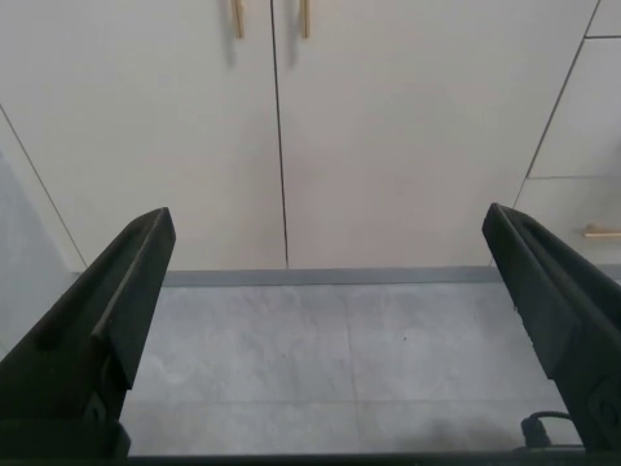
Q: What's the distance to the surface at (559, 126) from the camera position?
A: 0.645 metres or so.
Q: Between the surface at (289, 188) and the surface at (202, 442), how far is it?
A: It's about 0.464 metres.
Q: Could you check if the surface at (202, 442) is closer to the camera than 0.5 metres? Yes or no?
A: No.
